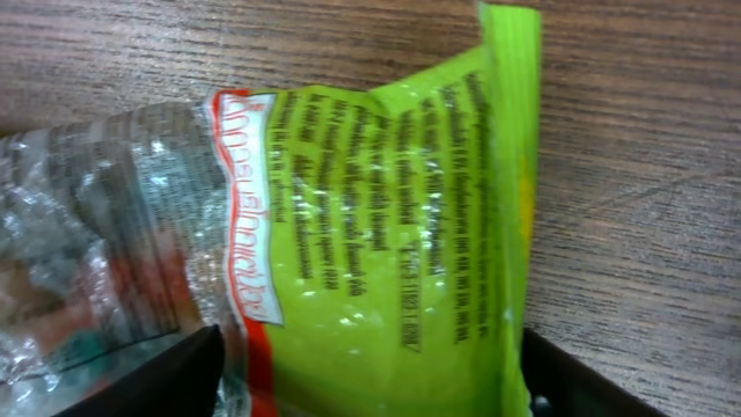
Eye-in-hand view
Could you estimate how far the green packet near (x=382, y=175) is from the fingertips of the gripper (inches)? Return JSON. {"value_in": 1.9}
